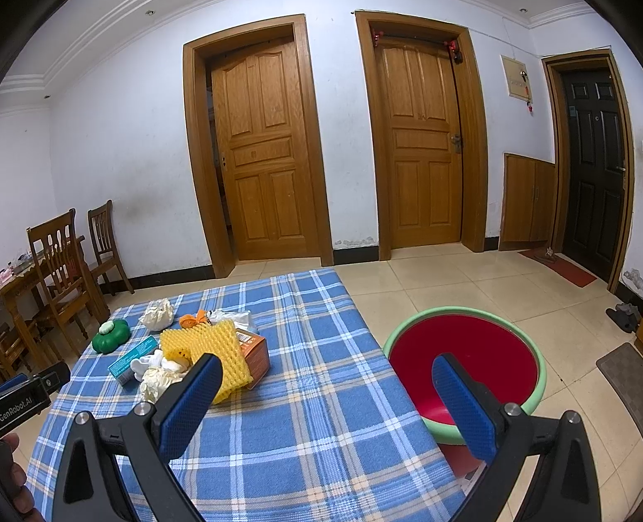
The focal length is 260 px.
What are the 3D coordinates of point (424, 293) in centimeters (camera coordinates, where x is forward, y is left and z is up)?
(144.6, -62.4, -19.1)

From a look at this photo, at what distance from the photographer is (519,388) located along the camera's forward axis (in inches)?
10.44

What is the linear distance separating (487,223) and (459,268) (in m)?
0.593

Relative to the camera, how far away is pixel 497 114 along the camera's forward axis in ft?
4.853

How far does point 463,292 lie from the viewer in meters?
1.396

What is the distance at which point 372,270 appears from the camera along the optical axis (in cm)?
182.0

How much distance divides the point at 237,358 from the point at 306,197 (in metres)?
1.856

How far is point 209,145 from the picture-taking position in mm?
1795

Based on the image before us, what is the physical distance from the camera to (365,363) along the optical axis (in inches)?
11.13

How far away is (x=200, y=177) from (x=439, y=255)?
199.2 centimetres

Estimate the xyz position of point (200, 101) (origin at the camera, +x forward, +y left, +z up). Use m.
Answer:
(1.574, 0.961, 1.288)

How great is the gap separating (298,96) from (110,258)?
2.109m

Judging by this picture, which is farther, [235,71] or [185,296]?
[235,71]

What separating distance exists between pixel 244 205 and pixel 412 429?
2172 millimetres

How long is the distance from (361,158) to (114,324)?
171.3 centimetres

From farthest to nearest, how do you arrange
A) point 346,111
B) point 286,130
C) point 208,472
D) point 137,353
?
point 286,130
point 346,111
point 137,353
point 208,472

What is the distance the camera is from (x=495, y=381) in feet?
1.123

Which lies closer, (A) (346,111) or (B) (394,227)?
(A) (346,111)

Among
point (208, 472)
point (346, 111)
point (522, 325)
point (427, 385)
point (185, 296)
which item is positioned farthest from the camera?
point (346, 111)

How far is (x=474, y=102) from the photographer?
1475 millimetres

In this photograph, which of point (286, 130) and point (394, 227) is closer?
point (286, 130)

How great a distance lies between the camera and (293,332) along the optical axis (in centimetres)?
35.8

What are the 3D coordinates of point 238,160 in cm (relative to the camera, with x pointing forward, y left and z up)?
(197.2, 70.3, 85.9)
